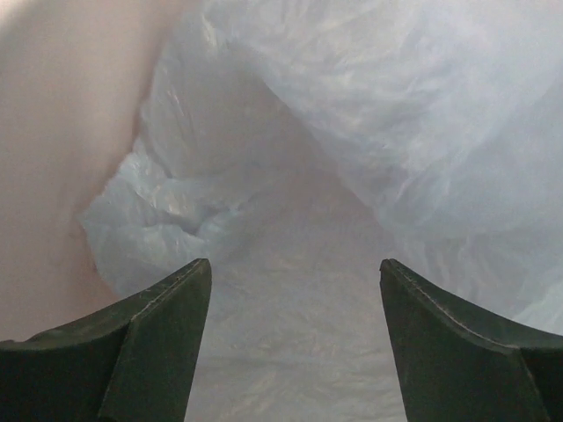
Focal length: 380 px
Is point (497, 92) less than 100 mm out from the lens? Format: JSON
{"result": false}
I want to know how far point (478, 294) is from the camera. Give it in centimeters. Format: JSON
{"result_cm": 21.0}
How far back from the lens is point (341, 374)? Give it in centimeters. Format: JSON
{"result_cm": 20.8}
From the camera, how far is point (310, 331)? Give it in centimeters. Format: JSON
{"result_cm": 20.9}
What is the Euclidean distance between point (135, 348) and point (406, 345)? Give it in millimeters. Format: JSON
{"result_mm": 76}
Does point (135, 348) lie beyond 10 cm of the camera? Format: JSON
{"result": false}
